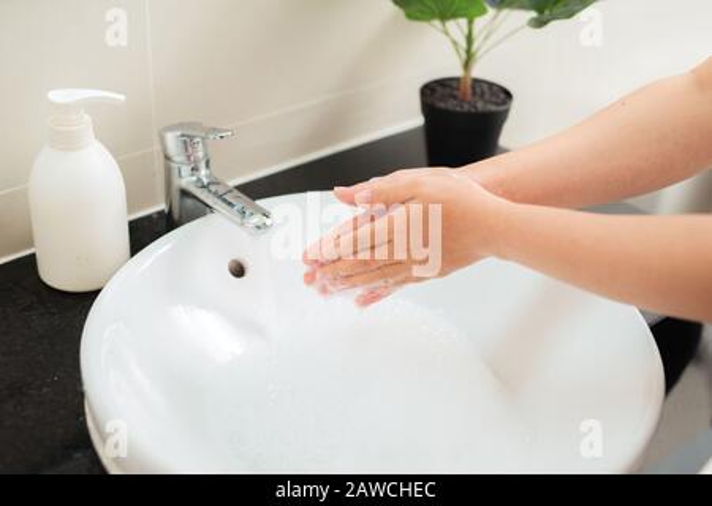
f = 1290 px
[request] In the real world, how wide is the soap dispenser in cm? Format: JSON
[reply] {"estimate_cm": 7.4}
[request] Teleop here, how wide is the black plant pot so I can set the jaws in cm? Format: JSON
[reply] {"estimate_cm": 9.8}
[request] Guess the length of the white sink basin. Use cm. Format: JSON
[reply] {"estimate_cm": 45.9}
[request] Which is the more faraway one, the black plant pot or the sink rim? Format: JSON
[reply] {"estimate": "black plant pot"}
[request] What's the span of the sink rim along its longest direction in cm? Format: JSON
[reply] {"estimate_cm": 46.6}
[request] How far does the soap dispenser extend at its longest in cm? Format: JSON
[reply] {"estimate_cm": 15.8}
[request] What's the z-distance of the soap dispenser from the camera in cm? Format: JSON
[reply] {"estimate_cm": 100.2}
